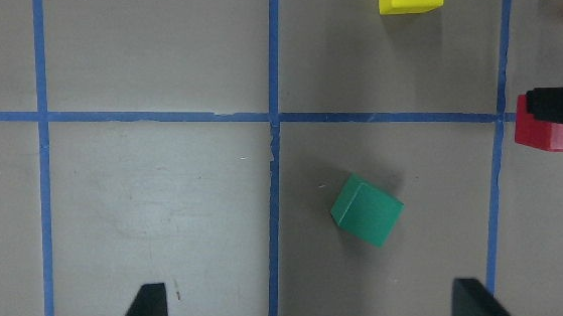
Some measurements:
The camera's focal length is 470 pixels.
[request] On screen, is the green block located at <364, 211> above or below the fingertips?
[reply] above
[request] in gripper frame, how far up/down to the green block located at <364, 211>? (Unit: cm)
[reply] down: 6.1 centimetres
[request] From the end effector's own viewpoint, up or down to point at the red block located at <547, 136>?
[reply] up
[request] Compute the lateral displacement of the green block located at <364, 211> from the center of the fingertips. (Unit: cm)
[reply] right: 7.7 centimetres
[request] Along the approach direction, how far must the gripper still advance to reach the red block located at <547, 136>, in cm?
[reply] roughly 25.8 centimetres
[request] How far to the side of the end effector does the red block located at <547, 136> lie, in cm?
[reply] right: 23.2 centimetres
